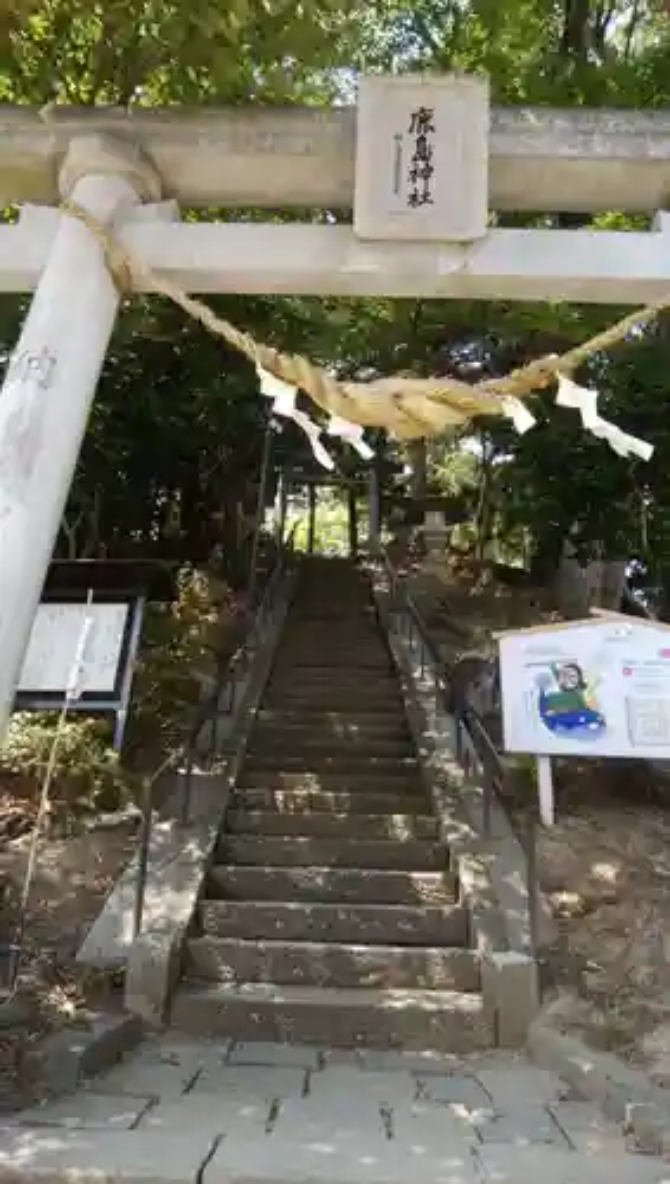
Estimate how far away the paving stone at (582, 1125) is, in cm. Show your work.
Opposite edges: (552, 1102), (612, 1152)
Real size ≈ 35.4 cm
Size in pixels = √((612 - 552)² + (1152 - 1102)²) = 78 px
Focal length ≈ 1030 px
Depth = focal length · real size / size in pixels = 1030 · 35.4 / 78 = 467.5 cm
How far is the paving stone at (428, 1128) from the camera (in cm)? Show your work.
Opposite edges: (393, 1129), (473, 1129)
Real size ≈ 35.1 cm
Size in pixels = 473 - 393 = 80 px
Depth = focal length · real size / size in pixels = 1030 · 35.1 / 80 = 451.9 cm
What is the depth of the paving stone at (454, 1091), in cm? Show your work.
Opposite edges: (416, 1086), (490, 1094)
Real size ≈ 38.2 cm
Size in pixels = √((490 - 416)² + (1094 - 1086)²) = 74 px
Depth = focal length · real size / size in pixels = 1030 · 38.2 / 74 = 531.7 cm
